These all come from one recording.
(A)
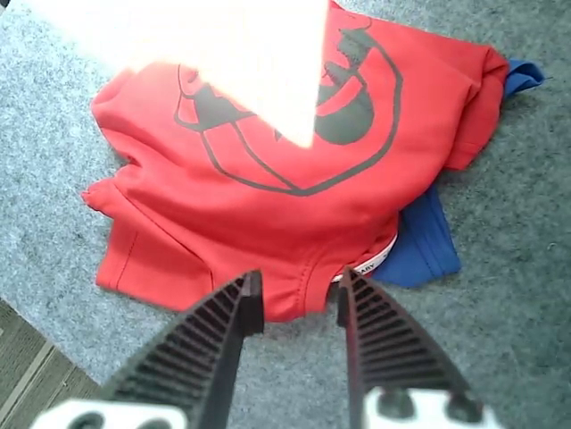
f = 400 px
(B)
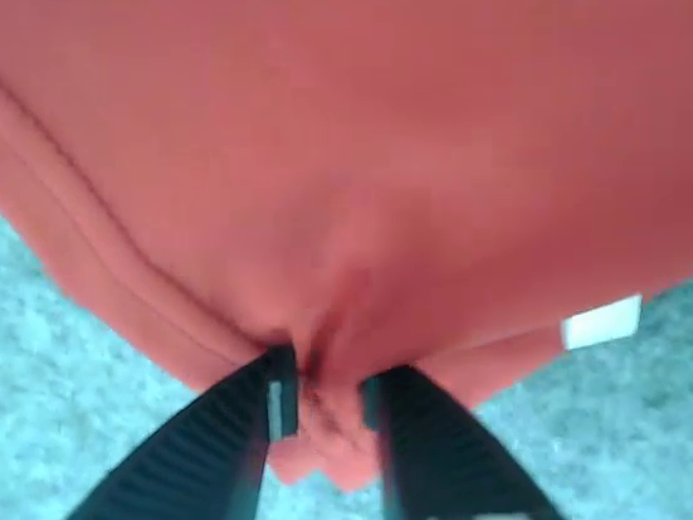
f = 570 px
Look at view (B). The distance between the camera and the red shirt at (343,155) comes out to 11 centimeters.
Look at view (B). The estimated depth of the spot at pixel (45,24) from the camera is 9 centimeters.
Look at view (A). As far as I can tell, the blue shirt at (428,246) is 25 centimeters from the camera.
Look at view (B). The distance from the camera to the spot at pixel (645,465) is 16 centimeters.
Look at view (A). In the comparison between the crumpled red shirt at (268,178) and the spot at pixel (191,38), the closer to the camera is the crumpled red shirt at (268,178).
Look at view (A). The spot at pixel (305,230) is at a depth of 22 centimeters.
